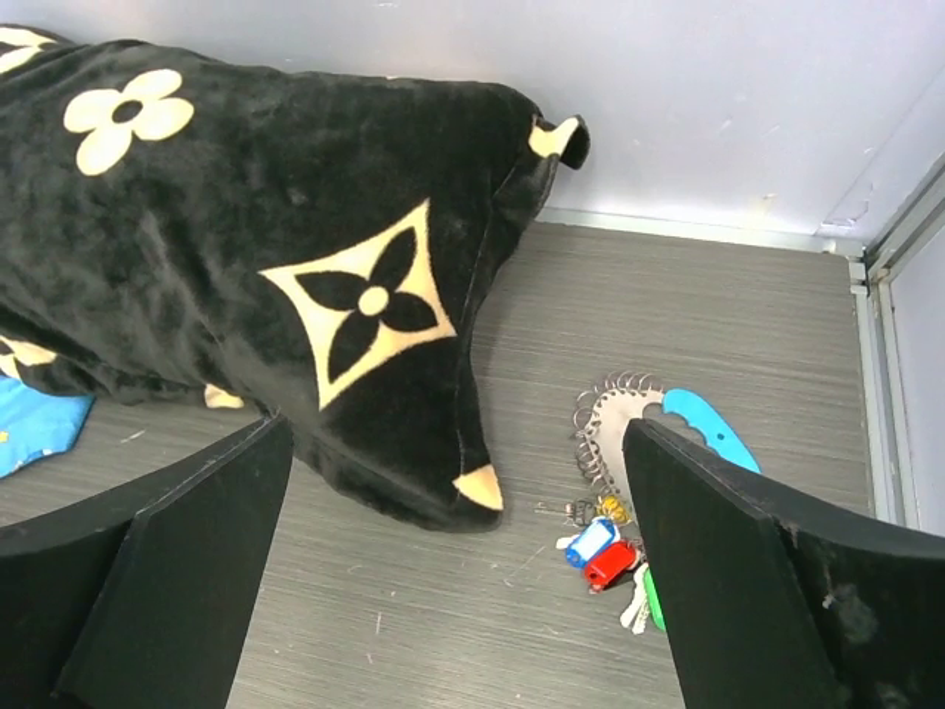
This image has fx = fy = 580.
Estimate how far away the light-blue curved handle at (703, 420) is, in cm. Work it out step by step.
Physical size ≈ 9.4 cm
Edge pixels: (668, 393), (756, 463)
Size in the image = √((756 − 668)² + (463 − 393)²) = 112 px
Depth = focal length × physical size ÷ size in the image = 580 × 9.4 ÷ 112 = 48.7 cm
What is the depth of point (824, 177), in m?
0.557
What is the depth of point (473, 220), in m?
0.458
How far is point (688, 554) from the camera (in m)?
0.109
